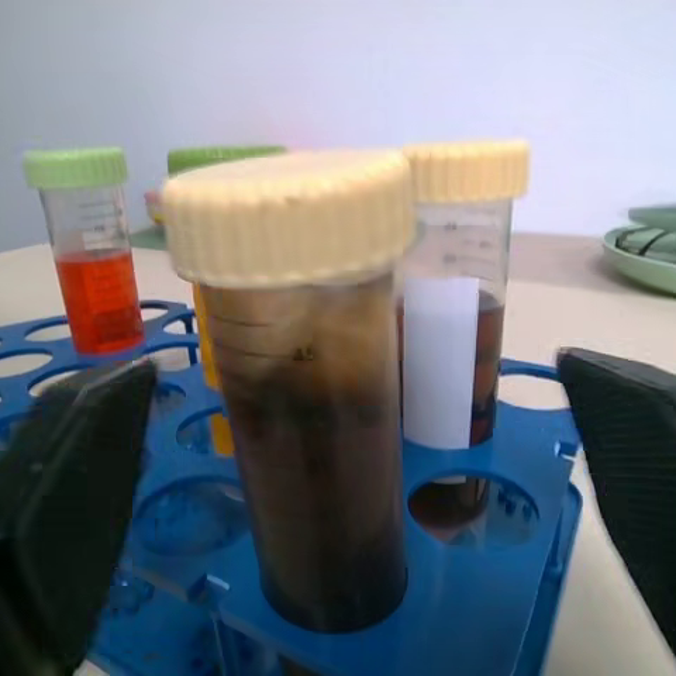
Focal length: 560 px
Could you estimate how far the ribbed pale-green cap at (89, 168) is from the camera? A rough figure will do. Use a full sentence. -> The z-distance from the camera to the ribbed pale-green cap at (89, 168) is 8 in.
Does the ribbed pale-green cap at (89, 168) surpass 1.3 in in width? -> no
